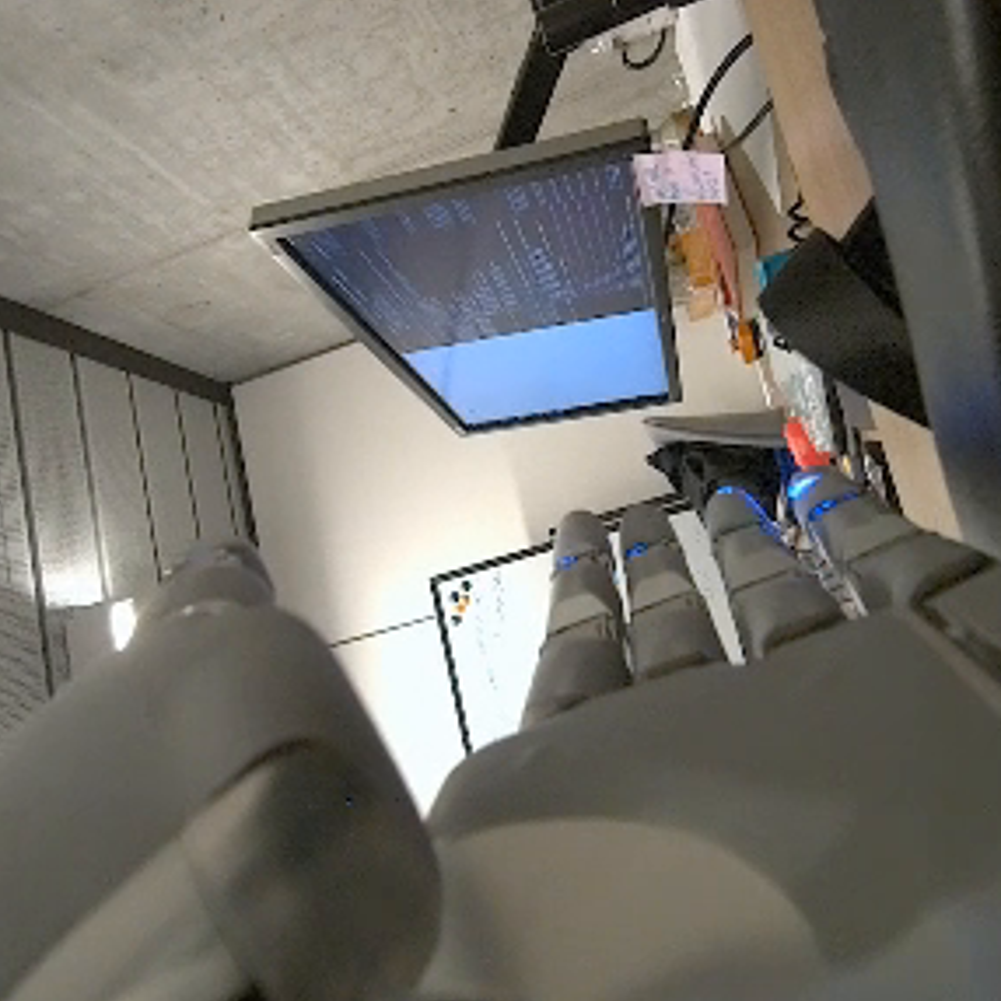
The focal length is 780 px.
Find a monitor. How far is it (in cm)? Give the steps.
Position in the image: (477, 260)
Edge pixels: (338, 314), (662, 259)
Size in pixels = sqrt((662 - 338)^2 + (314 - 259)^2) = 329 px
True size ≈ 35.2 cm
Depth = focal length * true size / size in pixels = 780 * 35.2 / 329 = 83.5 cm
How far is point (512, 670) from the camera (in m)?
2.034
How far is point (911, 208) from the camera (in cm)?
11.5
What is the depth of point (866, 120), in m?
0.119
